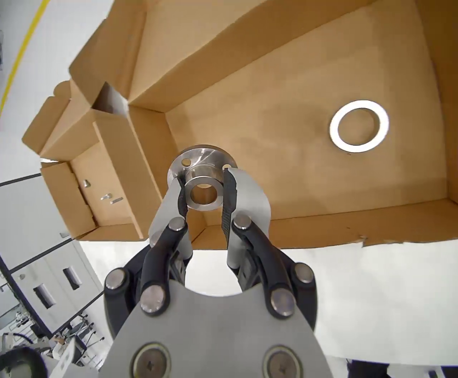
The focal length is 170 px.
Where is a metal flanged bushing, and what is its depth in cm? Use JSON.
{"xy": [201, 164], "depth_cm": 12.2}
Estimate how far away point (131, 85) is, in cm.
21.4
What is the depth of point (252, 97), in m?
0.207
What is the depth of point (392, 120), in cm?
15.2
